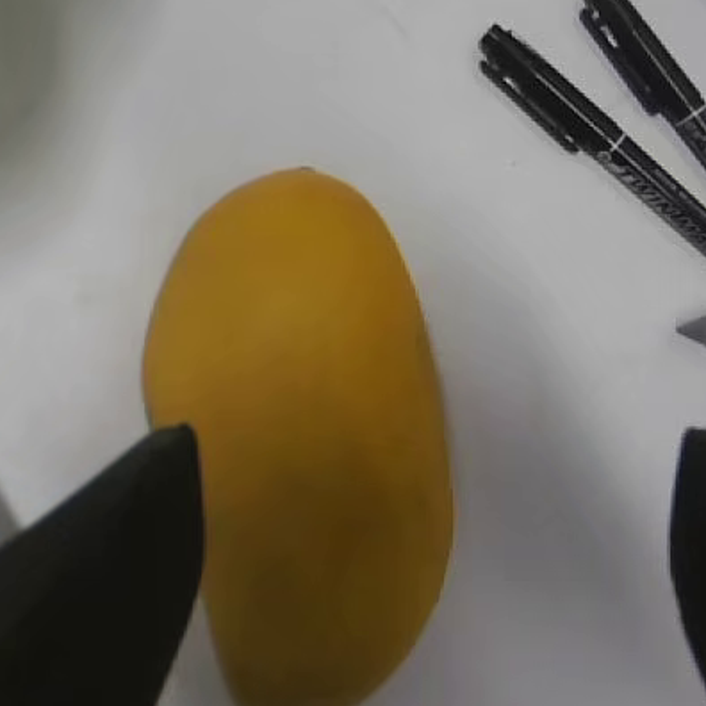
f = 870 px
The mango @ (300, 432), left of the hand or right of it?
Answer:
left
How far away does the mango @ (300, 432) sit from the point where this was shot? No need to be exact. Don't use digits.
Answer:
one hundred eighty-one millimetres
